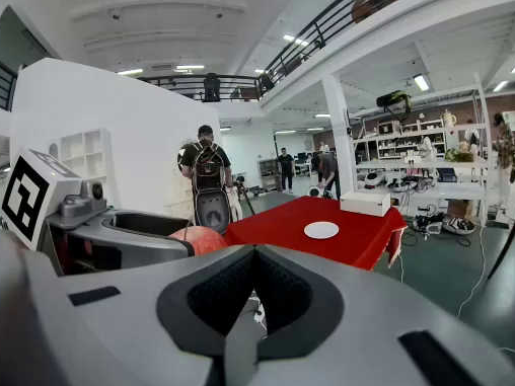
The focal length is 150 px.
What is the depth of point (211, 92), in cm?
392.0
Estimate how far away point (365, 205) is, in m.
0.683
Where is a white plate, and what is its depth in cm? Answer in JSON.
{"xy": [321, 230], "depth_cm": 65.4}
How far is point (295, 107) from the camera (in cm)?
475.8
